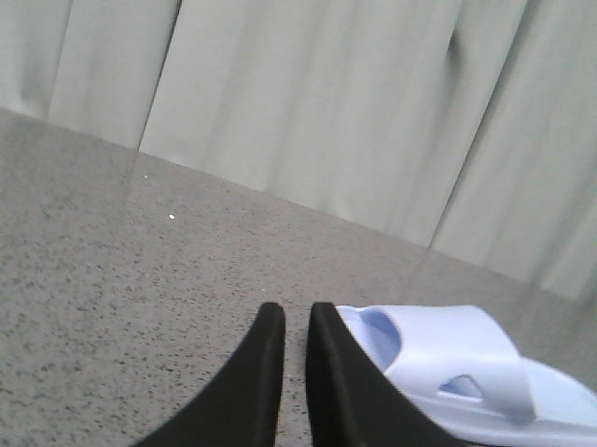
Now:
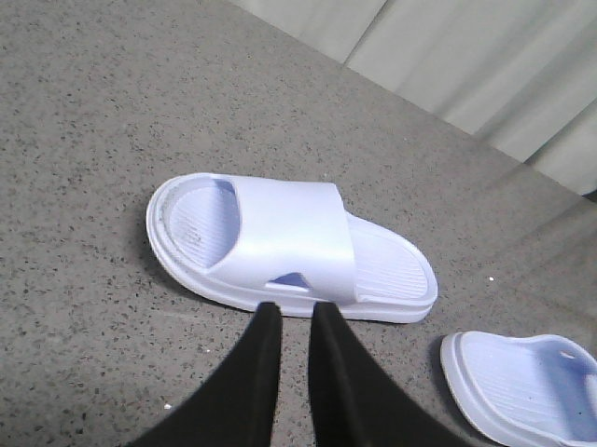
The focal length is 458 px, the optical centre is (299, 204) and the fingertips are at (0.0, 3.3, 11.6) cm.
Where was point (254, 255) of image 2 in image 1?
[421, 358]
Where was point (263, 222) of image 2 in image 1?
[423, 335]
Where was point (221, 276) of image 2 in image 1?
[395, 380]
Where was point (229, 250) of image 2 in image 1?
[394, 359]
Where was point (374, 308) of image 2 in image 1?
[554, 432]
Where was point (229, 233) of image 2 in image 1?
[386, 354]
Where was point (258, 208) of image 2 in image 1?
[416, 325]
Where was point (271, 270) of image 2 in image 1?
[441, 373]
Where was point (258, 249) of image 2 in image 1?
[425, 356]
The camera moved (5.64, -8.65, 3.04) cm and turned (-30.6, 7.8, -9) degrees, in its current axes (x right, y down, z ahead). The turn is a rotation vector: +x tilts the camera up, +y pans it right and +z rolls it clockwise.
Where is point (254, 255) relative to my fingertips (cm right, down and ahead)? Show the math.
In image 1: (421, 358)
Lens distortion: small
Corrected for the turn = (421, 358) rotated by (30.6, -7.8, 9) degrees = (347, 118)
Shift in y = 118 − 255 = -137 px
Pixels from centre = 118 − 204 = -86 px
Depth = (focal length × move down − pixels from centre × move ahead) / shift = (458 × (-8.65) − (-86) × 3.04) / (-137) = (-3961.7 − (-261.44)) / (-137) = -3700.26 / (-137) = 27.0 cm
Right of the camera = (x − centre x) × depth / focal length = (254 − 299) × 27.0 / 458 = -2.7 cm
Down from the camera = (y − centre y) × depth / focal length = (255 − 204) × 27.0 / 458 = 3.0 cm
Offset = (right, down, depth) − fingertips = (-2.7, 3.0, 27.0) − (0.0, 3.3, 11.6) = (-2.7, -0.3, 15.4) cm
Between the fingers? no
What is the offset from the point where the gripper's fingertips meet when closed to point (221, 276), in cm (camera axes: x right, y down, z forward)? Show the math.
In image 1: (395, 380)
Lens distortion: small
Corrected for the turn = (395, 380) rotated by (30.6, -7.8, 9) degrees = (319, 134)
Shift in y = 134 − 276 = -142 px
Pixels from centre = 134 − 204 = -70 px
Depth = (focal length × move down − pixels from centre × move ahead) / shift = (458 × (-8.65) − (-70) × 3.04) / (-142) = (-3961.7 − (-212.8)) / (-142) = -3748.9 / (-142) = 26.4 cm
Right of the camera = (x − centre x) × depth / focal length = (221 − 299) × 26.4 / 458 = -4.5 cm
Down from the camera = (y − centre y) × depth / focal length = (276 − 204) × 26.4 / 458 = 4.2 cm
Offset = (right, down, depth) − fingertips = (-4.5, 4.2, 26.4) − (0.0, 3.3, 11.6) = (-4.5, 0.9, 14.8) cm
Between the fingers? no
